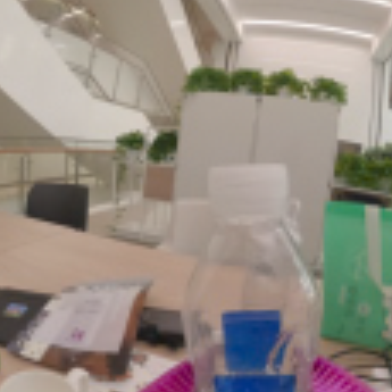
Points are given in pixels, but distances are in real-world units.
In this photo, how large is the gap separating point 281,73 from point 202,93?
0.792m

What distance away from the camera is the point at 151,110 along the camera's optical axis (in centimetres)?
643.9

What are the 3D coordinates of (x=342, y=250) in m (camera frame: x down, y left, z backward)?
(0.087, -0.240, -0.443)

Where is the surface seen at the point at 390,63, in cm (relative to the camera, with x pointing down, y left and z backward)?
(-346.2, -441.6, -554.5)

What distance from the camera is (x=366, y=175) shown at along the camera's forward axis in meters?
2.478

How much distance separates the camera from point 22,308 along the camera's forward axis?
45.7 cm

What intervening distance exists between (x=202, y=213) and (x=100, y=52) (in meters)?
4.900

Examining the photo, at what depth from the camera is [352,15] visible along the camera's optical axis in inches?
198.58

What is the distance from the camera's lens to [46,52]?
339.3 cm

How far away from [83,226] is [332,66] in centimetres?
709.8

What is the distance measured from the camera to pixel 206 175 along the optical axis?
286.1 centimetres

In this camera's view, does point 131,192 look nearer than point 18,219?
No

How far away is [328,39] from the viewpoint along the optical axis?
626.4cm

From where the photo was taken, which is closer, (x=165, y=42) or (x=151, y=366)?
(x=151, y=366)

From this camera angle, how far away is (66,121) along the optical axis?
4130 millimetres

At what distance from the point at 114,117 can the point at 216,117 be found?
3.130 metres

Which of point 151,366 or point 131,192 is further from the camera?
point 131,192
